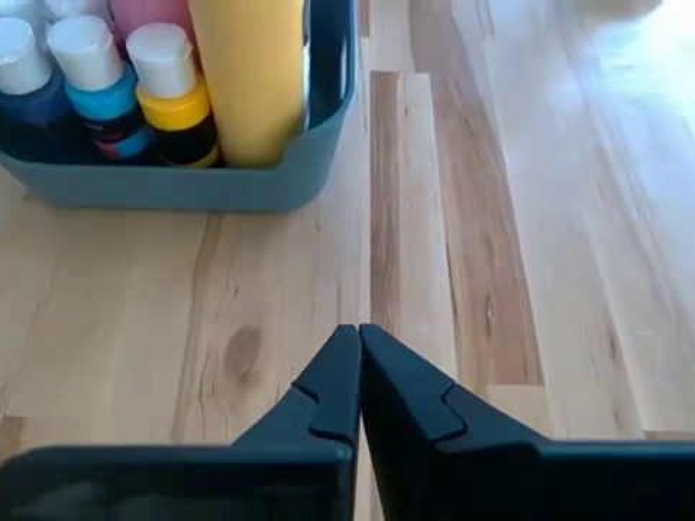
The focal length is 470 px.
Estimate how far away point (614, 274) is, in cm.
26.7
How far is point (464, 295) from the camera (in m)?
0.26
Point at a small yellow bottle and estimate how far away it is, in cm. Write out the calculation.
Position in the image: (174, 102)
Edges: (140, 105), (206, 89)
Apparent size = sqrt((206 - 140)**2 + (105 - 89)**2) = 68 px
Real size ~ 3.3 cm
Depth = focal length * real size / apparent size = 470 * 3.3 / 68 = 22.8 cm
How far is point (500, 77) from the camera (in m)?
0.35
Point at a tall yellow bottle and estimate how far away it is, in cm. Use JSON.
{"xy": [248, 29], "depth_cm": 18.5}
